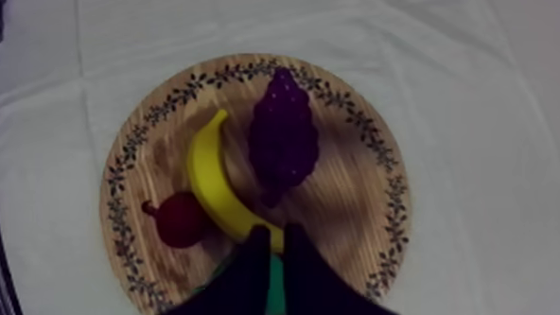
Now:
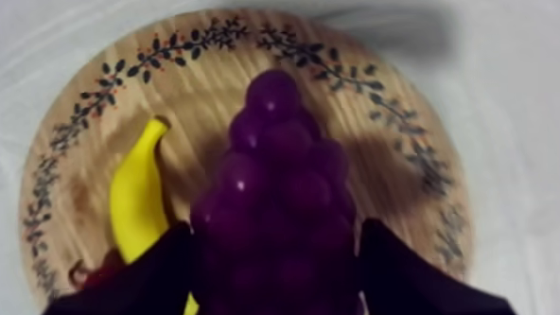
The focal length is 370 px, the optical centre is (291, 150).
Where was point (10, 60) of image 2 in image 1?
[114, 62]
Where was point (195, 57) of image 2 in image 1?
[249, 78]
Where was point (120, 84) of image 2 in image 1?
[201, 87]
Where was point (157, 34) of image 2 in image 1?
[228, 62]
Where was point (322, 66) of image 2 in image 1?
[320, 91]
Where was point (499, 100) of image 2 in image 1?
[425, 119]
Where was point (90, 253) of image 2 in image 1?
[157, 195]
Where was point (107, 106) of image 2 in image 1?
[190, 99]
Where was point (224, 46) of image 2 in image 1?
[267, 75]
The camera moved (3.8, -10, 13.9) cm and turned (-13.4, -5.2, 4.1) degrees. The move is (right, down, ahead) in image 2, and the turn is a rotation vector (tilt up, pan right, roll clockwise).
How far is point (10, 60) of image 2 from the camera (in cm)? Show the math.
Match in image 1: (114, 62)
Lens distortion: too large to triangulate
Depth by eye ~ 20.9 cm
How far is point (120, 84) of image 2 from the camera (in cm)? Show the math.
Match in image 1: (201, 87)
Lens distortion: too large to triangulate
Depth by eye ~ 20.4 cm
